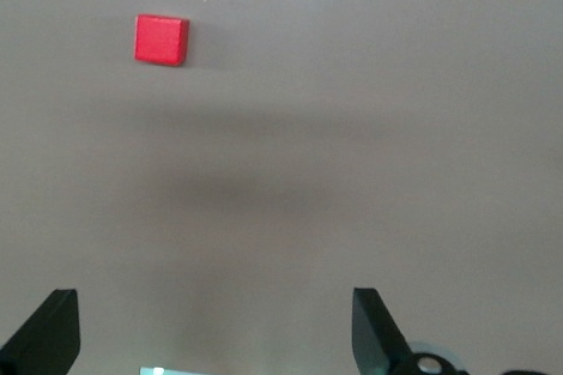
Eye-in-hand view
**Question:** Relative to where the hand is now, is the red block located at (161, 35) left or right?
**Answer:** Left

**Question:** vertical distance from gripper axis to the red block located at (161, 35) (gripper frame)?
**Answer:** 127 millimetres up

**Question:** how much further does the gripper need to advance to be level with the red block located at (161, 35)
**Answer:** 346 millimetres

